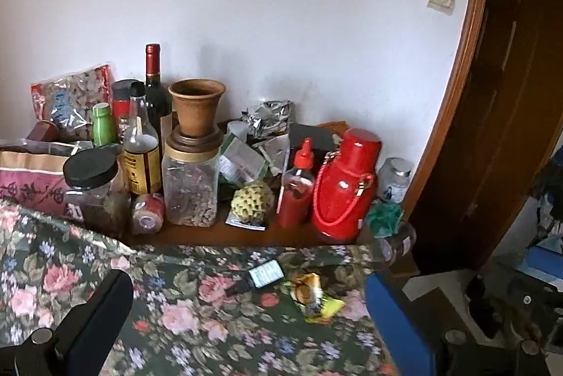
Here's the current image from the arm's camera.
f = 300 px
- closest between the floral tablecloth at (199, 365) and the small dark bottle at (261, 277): the floral tablecloth
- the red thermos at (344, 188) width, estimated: 9.8 cm
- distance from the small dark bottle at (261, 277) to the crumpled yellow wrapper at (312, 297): 8.3 cm
